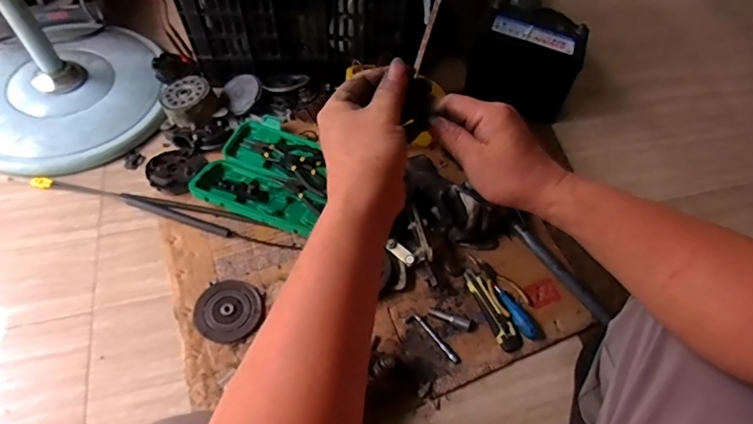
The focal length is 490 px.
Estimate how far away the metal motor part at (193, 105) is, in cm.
102.4
